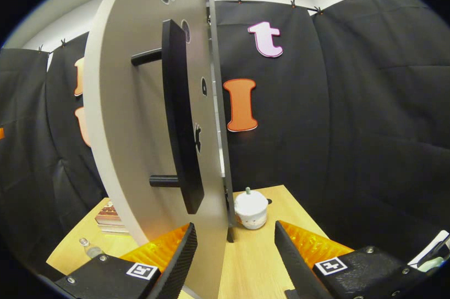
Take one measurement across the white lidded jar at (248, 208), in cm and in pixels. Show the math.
Physical size: about 4.3 cm
Edges: (234, 206), (267, 211)
Apparent size = sqrt((267 - 234)^2 + (211 - 206)^2) = 33 px
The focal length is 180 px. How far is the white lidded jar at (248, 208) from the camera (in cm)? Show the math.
Distance = focal length * physical size / apparent size = 180 * 4.3 / 33 = 23.5 cm
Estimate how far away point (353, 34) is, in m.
0.218
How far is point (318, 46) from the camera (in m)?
0.309
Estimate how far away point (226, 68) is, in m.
0.302
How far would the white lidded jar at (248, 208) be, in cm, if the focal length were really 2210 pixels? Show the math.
Distance = focal length * physical size / apparent size = 2210 * 4.3 / 33 = 288.0 cm
